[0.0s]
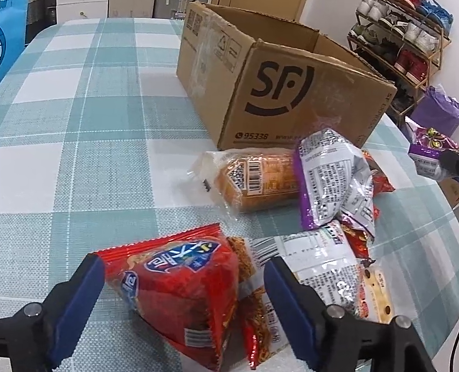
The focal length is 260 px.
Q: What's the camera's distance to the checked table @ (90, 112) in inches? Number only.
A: 11.0
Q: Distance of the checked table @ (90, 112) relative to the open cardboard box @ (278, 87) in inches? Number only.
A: 8.8
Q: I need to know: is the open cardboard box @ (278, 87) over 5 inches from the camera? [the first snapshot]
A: Yes.
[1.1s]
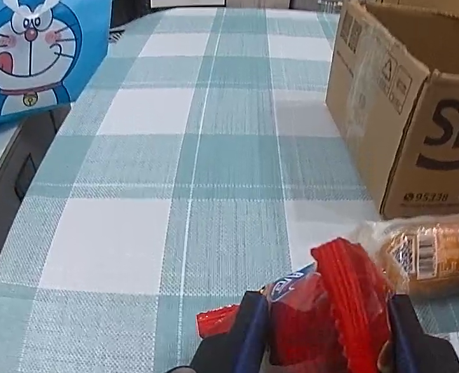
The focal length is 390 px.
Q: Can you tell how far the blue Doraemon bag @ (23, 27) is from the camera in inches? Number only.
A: 21.0
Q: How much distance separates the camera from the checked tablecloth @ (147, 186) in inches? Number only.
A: 13.4
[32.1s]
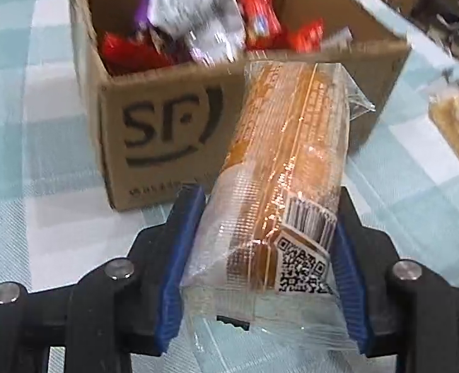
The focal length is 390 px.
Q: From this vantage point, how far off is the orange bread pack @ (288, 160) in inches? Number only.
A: 4.5
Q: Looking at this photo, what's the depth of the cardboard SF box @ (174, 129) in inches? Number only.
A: 9.7
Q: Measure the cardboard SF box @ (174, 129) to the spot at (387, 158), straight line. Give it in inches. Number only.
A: 9.5
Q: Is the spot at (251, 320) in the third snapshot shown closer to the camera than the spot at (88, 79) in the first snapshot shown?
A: Yes.
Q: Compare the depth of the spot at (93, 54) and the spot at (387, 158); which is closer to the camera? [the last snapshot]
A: spot at (93, 54)
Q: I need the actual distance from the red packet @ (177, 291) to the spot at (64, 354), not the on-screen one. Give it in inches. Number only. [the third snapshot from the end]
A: 2.8
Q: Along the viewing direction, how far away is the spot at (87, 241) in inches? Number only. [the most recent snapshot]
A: 11.2
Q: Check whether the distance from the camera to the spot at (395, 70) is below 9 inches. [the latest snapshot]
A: No.
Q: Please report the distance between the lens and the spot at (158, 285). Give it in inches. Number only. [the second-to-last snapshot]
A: 10.5
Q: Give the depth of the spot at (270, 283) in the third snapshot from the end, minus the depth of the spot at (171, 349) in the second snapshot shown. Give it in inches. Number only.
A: -4.9
